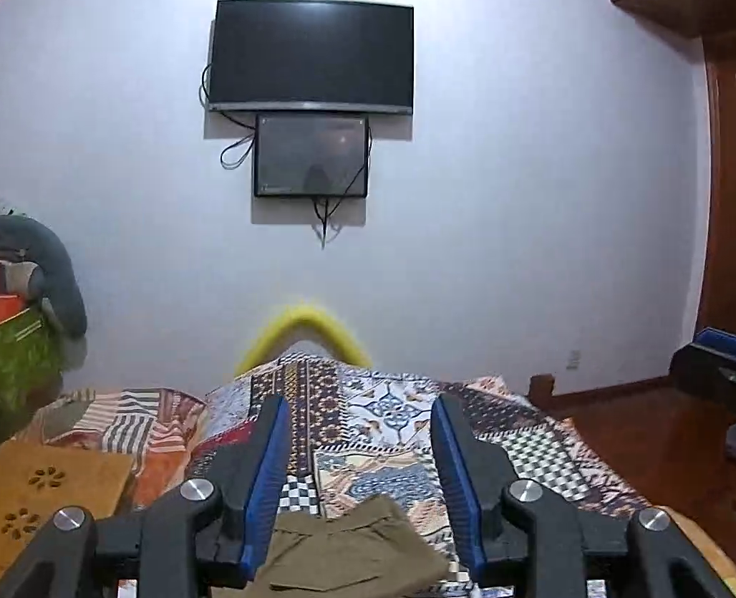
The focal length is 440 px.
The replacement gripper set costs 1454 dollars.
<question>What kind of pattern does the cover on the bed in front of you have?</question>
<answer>It has a patchwork of mixed designs, including checks, stripes and ornate motifs.</answer>
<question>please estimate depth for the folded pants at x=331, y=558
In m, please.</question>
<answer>Its depth is about 0.44 meters.</answer>
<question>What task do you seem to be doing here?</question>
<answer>I seem to be handling or folding a piece of brown clothing on the bed.</answer>
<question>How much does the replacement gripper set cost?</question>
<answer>The replacement gripper set costs 1454 dollars.</answer>
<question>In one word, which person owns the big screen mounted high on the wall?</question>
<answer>Unknown</answer>
